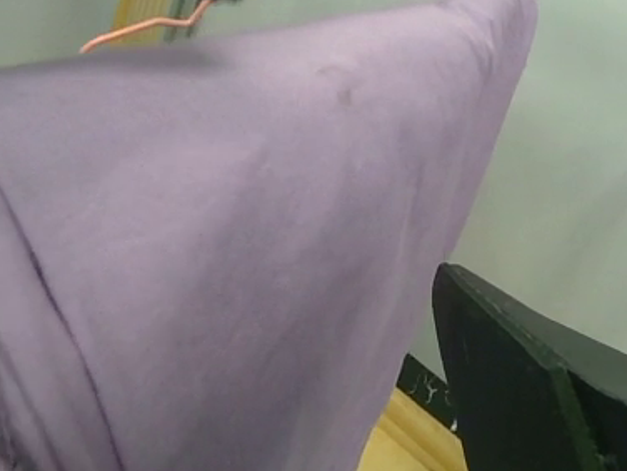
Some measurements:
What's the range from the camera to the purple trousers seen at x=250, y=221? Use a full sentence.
Looking through the camera, the purple trousers seen at x=250, y=221 is about 115 mm away.
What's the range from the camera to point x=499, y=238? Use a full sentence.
Looking through the camera, point x=499, y=238 is about 714 mm away.
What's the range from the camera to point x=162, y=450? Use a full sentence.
Looking through the camera, point x=162, y=450 is about 98 mm away.
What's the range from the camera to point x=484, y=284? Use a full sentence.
Looking through the camera, point x=484, y=284 is about 130 mm away.
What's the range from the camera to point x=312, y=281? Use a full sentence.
Looking through the camera, point x=312, y=281 is about 136 mm away.
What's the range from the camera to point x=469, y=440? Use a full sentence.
Looking through the camera, point x=469, y=440 is about 125 mm away.
